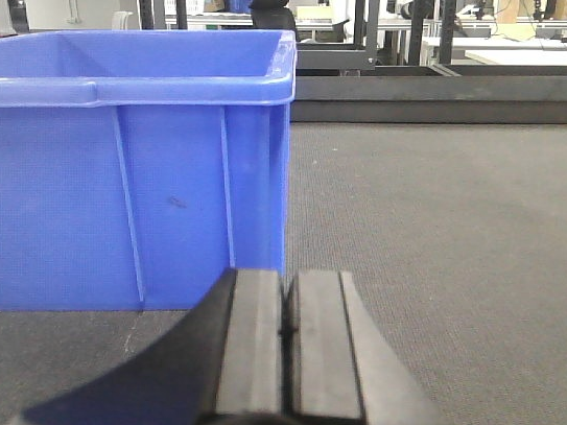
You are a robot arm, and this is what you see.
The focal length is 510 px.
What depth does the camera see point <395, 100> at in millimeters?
about 944 mm
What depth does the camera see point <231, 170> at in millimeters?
about 328 mm
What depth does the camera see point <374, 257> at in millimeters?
about 478 mm
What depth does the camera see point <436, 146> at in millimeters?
about 823 mm
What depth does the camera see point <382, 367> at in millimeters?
about 88 mm
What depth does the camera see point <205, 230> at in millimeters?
about 349 mm
